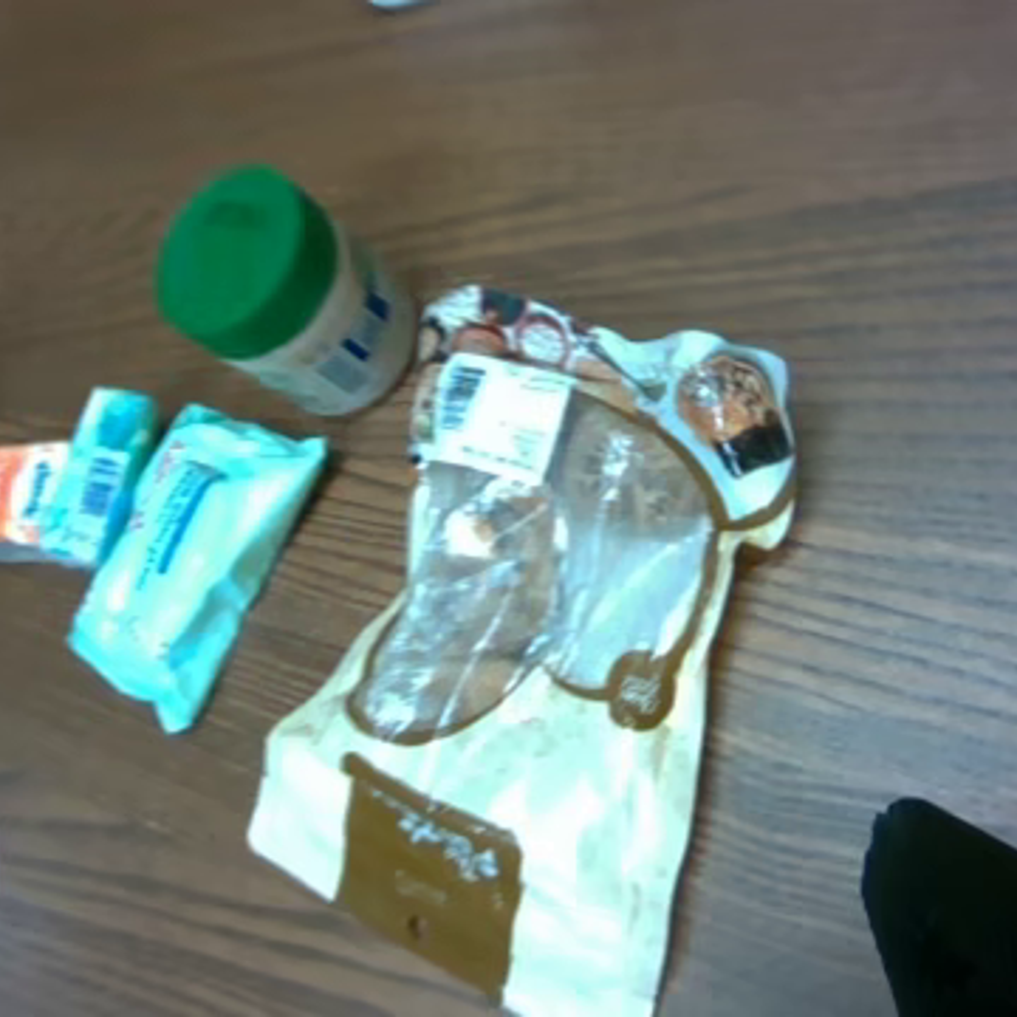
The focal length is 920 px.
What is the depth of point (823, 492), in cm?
28.1
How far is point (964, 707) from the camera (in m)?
0.248
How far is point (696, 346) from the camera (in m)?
0.284
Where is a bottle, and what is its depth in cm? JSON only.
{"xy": [281, 295], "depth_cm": 30.4}
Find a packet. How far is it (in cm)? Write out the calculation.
Position in the image: (481, 786)
Opposite edges: (435, 963), (611, 334)
Size in the image = √((611 - 435)² + (963 - 334)²) = 653 px
True size ≈ 20.9 cm
Depth = focal length × true size / size in the image = 920 × 20.9 / 653 = 29.4 cm
